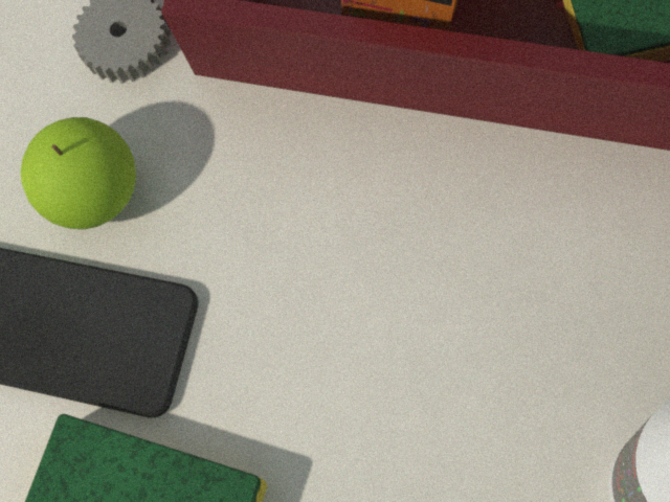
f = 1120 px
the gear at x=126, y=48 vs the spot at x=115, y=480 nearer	The spot at x=115, y=480.
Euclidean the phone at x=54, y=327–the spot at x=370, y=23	9.4 inches.
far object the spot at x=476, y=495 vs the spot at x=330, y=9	The spot at x=330, y=9.
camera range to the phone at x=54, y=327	24.4 inches.
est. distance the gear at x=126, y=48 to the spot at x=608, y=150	11.2 inches.
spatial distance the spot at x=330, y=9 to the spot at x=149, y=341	8.8 inches.
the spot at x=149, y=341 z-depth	24.1 inches.
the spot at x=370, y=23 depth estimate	22.8 inches.
